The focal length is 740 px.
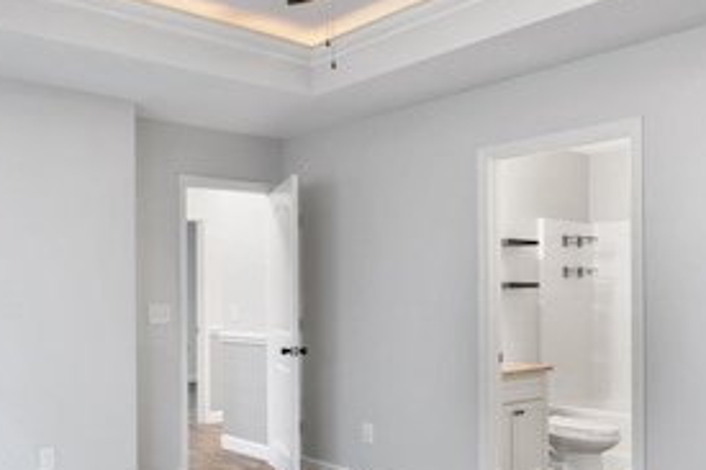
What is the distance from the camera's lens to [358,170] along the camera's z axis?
5.03 m

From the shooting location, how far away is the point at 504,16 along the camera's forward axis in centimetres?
358

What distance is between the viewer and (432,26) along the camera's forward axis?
12.6 ft

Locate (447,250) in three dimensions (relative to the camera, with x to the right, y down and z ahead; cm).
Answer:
(50, 10, 453)

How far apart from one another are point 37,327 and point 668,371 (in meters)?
3.05

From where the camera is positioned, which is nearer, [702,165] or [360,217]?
[702,165]

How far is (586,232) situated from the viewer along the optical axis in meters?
6.43

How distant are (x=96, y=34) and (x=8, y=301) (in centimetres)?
144

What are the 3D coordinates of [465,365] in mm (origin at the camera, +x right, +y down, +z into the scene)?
(594, 755, 4413)

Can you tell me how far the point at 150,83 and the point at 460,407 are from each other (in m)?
2.51

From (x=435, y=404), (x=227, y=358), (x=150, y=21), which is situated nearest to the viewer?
(x=150, y=21)

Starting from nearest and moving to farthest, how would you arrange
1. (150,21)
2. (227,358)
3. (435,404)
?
(150,21) < (435,404) < (227,358)

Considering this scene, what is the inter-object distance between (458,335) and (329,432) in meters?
1.26

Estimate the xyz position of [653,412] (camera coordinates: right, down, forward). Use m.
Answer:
(1.31, 0.83, 3.76)

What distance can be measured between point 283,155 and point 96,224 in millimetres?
1876

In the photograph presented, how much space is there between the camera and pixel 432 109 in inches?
184

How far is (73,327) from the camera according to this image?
3850 millimetres

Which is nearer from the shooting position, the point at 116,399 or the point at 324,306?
the point at 116,399

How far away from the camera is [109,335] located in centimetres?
402

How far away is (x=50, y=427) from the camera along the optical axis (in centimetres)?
369

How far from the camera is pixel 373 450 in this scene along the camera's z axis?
4.82 meters

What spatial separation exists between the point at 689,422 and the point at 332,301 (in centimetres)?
220

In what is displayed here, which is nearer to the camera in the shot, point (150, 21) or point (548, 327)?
point (150, 21)
